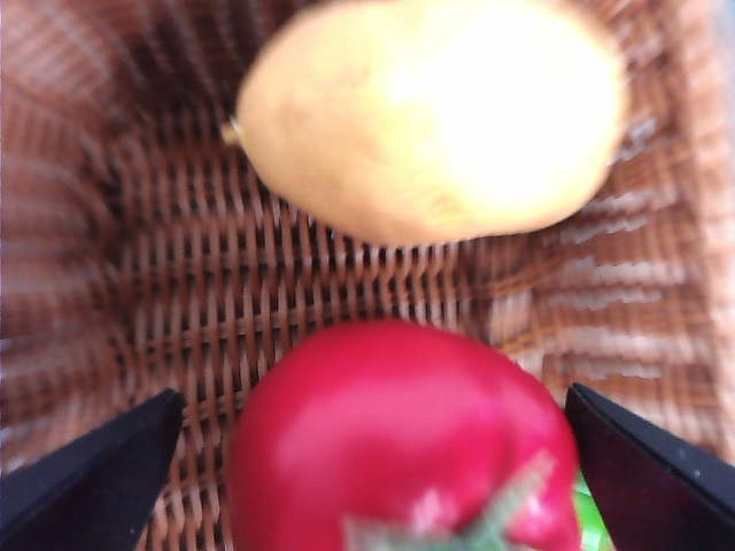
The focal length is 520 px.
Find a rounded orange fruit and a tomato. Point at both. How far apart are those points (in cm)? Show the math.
Rounded orange fruit: at (431, 115), depth ~ 10.9 cm
Tomato: at (402, 441), depth ~ 9.4 cm
Difference in the image plane ~ 6.4 cm
Depth difference = 10.9 - 9.4 = 1.5 cm
Distance = sqrt(difference in the image plane**2 + depth difference**2) = sqrt(6.4**2 + 1.5**2) = 6.6 cm
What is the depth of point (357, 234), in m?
0.132
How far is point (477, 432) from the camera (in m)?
0.097
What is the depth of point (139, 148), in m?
0.165
